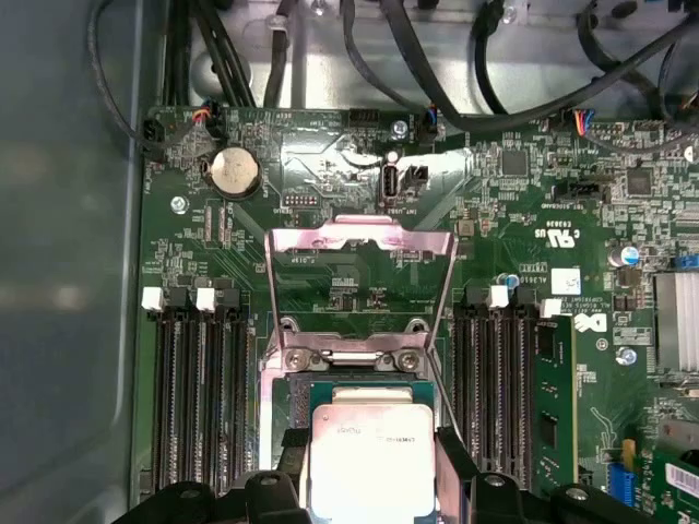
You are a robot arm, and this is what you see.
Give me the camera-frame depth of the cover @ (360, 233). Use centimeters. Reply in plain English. In camera coordinates, the cover @ (360, 233) has a depth of 13.5 centimeters.
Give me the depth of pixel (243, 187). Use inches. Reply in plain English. The distance between the lens and pixel (243, 187) is 7.1 inches.
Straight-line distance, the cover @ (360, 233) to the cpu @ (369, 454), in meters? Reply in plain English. The actual distance between the cover @ (360, 233) and the cpu @ (369, 454) is close to 0.077 meters.
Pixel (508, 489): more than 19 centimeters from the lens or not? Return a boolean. False
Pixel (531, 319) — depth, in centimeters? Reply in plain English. Seen from the camera, pixel (531, 319) lies at a depth of 17.9 centimeters.
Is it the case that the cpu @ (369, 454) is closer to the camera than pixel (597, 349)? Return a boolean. True
